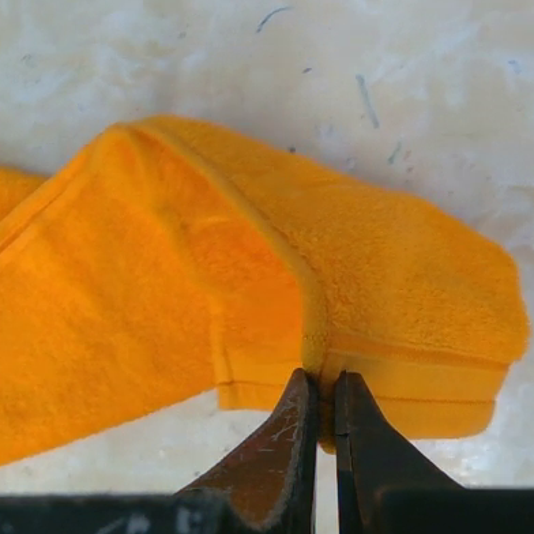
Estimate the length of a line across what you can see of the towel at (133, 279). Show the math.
Physical span ≈ 11.8 cm
Endpoints: (115, 126), (149, 411)
Span in pixels = √((149 − 115)² + (411 − 126)²) = 287 px
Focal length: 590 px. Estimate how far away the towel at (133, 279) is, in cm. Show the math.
Depth = focal length × physical span ÷ span in pixels = 590 × 11.8 ÷ 287 = 24.3 cm
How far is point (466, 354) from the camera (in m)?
0.215
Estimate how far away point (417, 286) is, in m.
0.208
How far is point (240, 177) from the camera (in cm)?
21.7
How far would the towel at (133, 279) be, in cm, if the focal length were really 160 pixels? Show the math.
Depth = focal length × physical span ÷ span in pixels = 160 × 11.8 ÷ 287 = 6.6 cm
